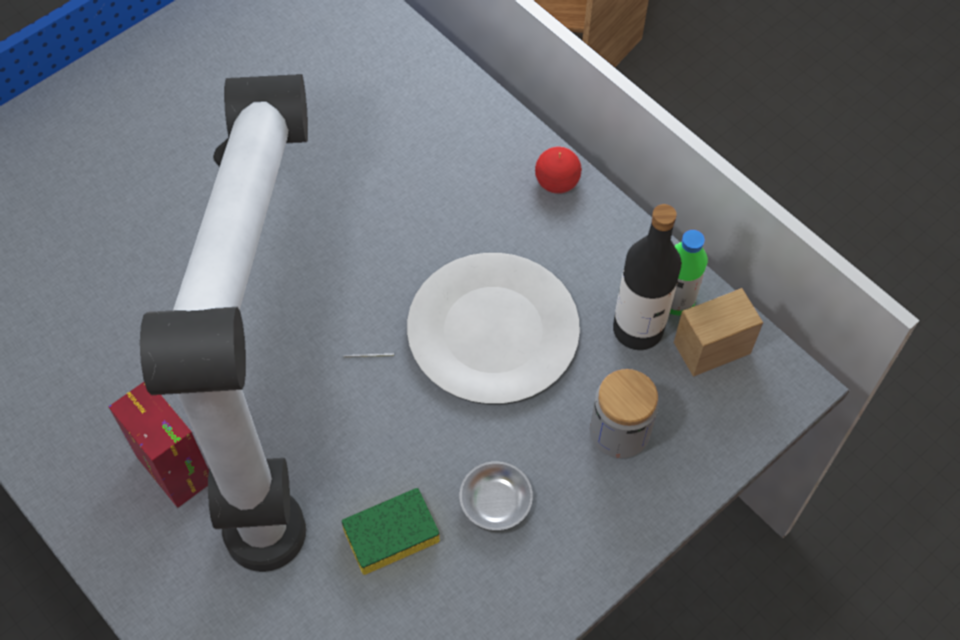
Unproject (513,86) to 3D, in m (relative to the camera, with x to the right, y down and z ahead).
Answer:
(0.059, -0.410, 2.289)

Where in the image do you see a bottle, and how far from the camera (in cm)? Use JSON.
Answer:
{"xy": [648, 284], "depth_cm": 174.9}

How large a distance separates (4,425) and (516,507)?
28.89 inches

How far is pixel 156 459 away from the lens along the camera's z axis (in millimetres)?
1647

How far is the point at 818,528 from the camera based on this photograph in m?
2.56

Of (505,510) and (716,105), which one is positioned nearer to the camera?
(505,510)

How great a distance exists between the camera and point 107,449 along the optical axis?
5.999 feet

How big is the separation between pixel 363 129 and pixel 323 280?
28.9cm

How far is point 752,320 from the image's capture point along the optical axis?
1.83 metres

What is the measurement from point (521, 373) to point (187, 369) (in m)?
0.70

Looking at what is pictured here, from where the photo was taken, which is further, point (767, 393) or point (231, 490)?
point (767, 393)

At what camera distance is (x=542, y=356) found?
189.6 centimetres

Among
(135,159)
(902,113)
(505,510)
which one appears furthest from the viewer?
(902,113)

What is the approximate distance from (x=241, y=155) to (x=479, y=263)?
1.857 feet

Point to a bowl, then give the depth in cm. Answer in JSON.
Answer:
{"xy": [496, 495], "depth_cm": 179.4}

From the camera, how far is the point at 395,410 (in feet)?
6.11

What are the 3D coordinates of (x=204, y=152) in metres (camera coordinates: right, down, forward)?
(-0.440, -0.267, 2.081)

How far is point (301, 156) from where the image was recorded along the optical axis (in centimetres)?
207.9

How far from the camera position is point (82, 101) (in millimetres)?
2130
